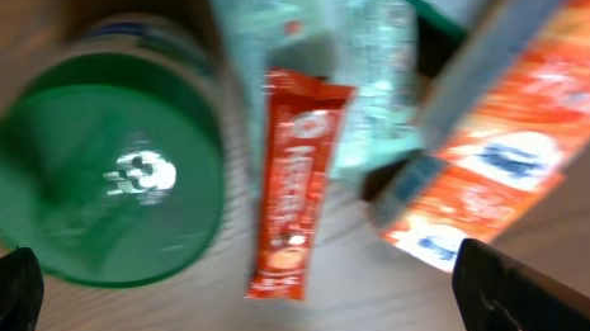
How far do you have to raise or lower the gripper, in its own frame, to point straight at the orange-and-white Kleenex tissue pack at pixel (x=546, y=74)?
Up by 2.9 cm.
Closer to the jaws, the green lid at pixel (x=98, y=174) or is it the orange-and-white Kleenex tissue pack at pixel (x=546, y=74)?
The green lid.
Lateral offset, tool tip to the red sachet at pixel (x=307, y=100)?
Right by 2.5 cm.
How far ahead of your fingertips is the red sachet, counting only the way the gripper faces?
7.5 cm.
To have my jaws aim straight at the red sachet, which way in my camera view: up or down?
Up.
